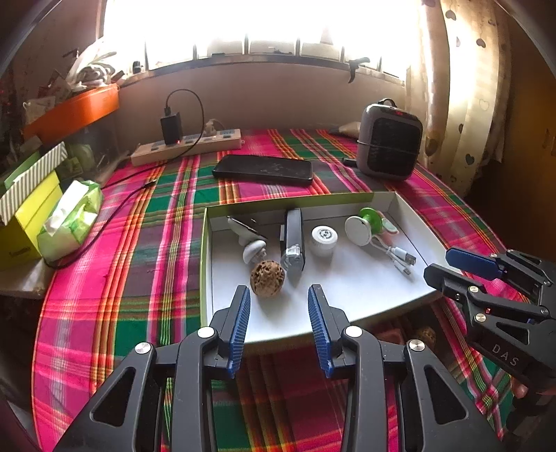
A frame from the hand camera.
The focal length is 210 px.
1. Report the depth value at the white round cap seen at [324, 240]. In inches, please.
Somewhere near 8.1 inches.
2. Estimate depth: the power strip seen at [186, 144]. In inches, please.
It's about 15.4 inches away.
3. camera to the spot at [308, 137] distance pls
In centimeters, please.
It's about 50.0 centimeters away.
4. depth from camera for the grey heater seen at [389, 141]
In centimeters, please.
The depth is 29.7 centimeters.
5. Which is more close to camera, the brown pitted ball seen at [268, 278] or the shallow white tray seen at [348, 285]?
The brown pitted ball, I think.
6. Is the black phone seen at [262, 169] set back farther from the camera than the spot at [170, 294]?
Yep
